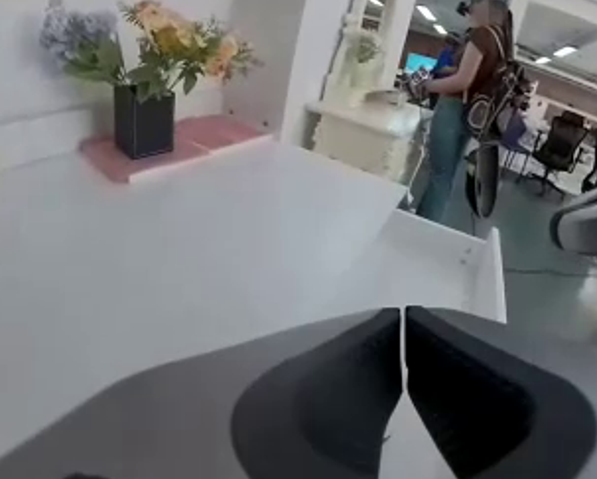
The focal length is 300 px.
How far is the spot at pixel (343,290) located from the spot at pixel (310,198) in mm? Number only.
185
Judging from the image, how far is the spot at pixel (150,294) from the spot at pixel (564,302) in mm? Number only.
2161
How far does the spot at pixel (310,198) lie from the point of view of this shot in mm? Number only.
579
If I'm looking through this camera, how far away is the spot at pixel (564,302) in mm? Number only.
1440
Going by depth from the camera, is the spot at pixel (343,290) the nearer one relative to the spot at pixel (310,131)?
Yes.
